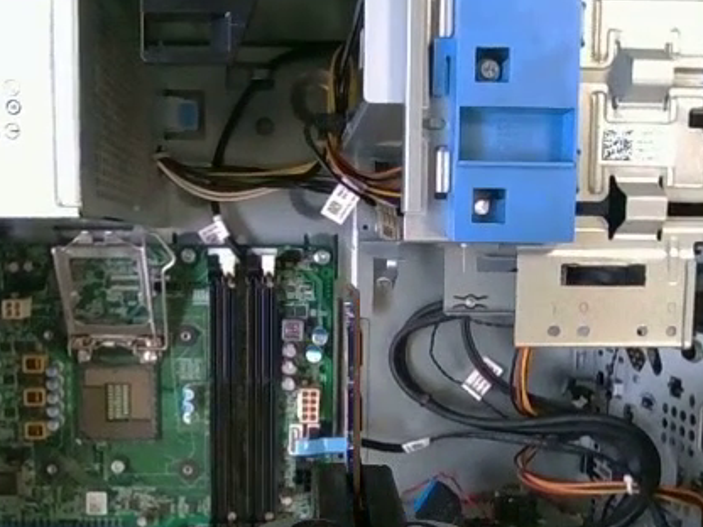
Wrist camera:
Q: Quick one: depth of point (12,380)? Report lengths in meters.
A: 0.347 meters
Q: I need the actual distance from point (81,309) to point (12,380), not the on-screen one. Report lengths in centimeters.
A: 5.5 centimeters
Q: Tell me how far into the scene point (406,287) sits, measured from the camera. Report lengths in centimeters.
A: 38.1 centimeters
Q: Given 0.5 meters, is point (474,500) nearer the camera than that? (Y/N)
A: Y
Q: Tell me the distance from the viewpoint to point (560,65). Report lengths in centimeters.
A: 21.3 centimeters
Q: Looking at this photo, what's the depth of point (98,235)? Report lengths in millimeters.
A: 324 millimeters
